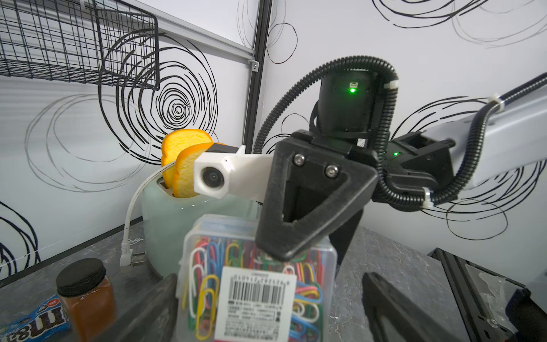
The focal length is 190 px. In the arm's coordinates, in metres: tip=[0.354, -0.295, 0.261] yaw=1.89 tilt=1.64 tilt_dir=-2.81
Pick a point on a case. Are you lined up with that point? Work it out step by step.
Case: pixel (254, 284)
Going straight down, the gripper lands at: (271, 281)
Offset right in the picture ≈ -0.009 m
Offset up in the picture ≈ -0.012 m
Picture right, in the arm's axes = (cos(yaw), sin(yaw)) = (cos(1.89), sin(1.89)) = (-0.314, 0.949)
Picture up, in the arm's axes = (-sin(yaw), cos(yaw)) = (-0.949, -0.314)
Move = offset right × picture right + offset up × picture up = -0.009 × (-0.314, 0.949) + (-0.012) × (-0.949, -0.314) = (0.014, -0.005) m
New position = tip + move = (0.354, -0.295) + (0.014, -0.005) = (0.368, -0.300) m
Distance to move = √(0.014² + (-0.005)²) = 0.015 m
Lined up (within 0.02 m)? 0.015 < 0.02, so yes
